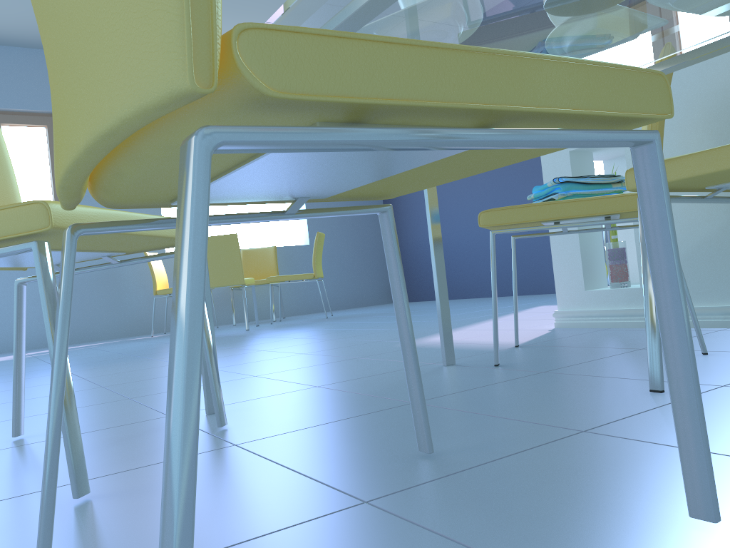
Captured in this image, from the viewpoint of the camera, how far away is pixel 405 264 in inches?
269

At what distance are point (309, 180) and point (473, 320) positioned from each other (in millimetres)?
2634

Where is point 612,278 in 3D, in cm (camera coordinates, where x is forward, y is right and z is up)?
(212, 83, -2)

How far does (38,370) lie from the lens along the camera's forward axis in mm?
2907

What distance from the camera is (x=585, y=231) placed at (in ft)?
5.84

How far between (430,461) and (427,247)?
5.73 metres

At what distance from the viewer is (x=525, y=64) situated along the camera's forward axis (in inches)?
16.9

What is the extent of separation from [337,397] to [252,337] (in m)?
2.36

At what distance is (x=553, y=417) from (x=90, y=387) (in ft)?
5.18

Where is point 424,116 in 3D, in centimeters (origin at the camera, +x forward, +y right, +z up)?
(41, 4, 10)

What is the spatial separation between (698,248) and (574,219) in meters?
0.60

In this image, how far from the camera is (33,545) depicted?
65 cm

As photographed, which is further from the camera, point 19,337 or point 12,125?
point 12,125

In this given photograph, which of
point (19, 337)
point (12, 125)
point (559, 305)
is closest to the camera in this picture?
point (19, 337)

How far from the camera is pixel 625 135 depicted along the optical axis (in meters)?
0.49

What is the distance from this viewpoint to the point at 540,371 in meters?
1.39

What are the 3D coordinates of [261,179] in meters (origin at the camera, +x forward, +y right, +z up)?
(0.54, -0.09, 0.08)

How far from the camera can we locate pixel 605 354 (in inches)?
60.3

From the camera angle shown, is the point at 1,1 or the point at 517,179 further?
the point at 517,179

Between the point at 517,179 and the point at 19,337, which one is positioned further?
the point at 517,179

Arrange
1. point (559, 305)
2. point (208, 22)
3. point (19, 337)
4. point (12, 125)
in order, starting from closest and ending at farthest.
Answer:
point (208, 22), point (19, 337), point (559, 305), point (12, 125)

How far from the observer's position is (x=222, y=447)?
1.00 meters

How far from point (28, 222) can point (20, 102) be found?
5226 mm
